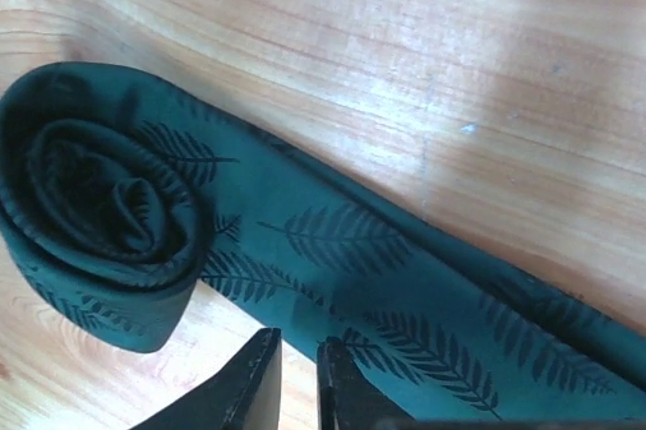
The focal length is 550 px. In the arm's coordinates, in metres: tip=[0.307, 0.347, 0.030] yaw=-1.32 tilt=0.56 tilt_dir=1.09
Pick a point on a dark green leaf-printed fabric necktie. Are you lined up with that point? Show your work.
Dark green leaf-printed fabric necktie: at (150, 195)
Spot straight below the gripper: (304, 332)
Offset right in the picture ≈ -0.038 m
Offset up in the picture ≈ 0.038 m
Picture right, in the arm's axes = (cos(yaw), sin(yaw)) = (cos(-1.32), sin(-1.32)) = (0.248, -0.969)
Picture up, in the arm's axes = (-sin(yaw), cos(yaw)) = (0.969, 0.248)
Move = offset right × picture right + offset up × picture up = -0.038 × (0.248, -0.969) + 0.038 × (0.969, 0.248) = (0.027, 0.046) m
New position = tip + move = (0.307, 0.347) + (0.027, 0.046) = (0.334, 0.393) m
Distance to move = √(0.027² + 0.046²) = 0.053 m
Lined up (within 0.02 m)? 0.053 ≥ 0.02, so no
